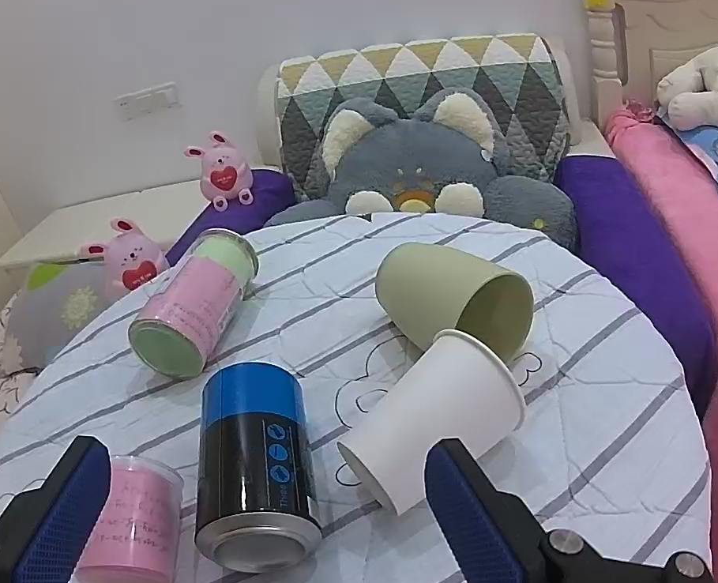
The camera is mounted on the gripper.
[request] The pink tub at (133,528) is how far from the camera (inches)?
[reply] approximately 8.5in
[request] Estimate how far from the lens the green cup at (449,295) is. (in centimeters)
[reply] approximately 30.3cm
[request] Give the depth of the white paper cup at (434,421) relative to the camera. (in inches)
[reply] approximately 9.5in
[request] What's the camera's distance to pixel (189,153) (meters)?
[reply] approximately 0.982m
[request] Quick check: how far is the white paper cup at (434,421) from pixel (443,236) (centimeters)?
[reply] approximately 27.6cm
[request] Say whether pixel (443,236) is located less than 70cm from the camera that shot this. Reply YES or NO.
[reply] YES
